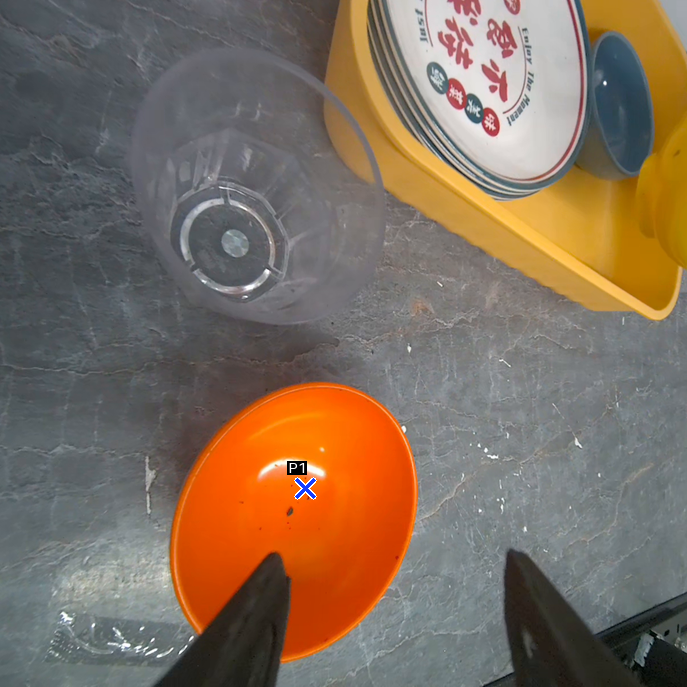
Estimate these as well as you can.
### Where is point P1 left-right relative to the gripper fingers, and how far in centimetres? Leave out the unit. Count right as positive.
-5.1

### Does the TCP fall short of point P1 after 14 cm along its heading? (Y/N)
N.

